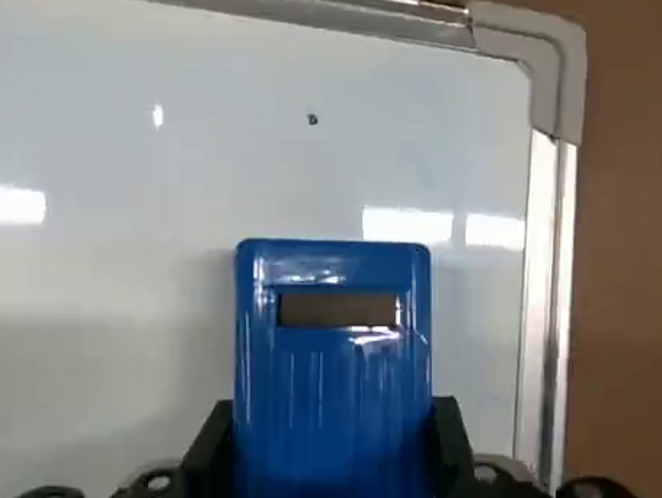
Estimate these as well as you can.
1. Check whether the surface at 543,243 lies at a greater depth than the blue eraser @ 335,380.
Yes
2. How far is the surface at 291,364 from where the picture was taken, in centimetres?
Close to 13.6 centimetres.
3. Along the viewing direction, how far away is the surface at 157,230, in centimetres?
I'd estimate 17.8 centimetres.
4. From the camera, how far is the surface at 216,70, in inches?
7.2 inches from the camera.
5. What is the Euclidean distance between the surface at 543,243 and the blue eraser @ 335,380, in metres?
Around 0.093 metres, point to point.
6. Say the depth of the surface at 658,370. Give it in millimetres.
Somewhere near 199 millimetres.
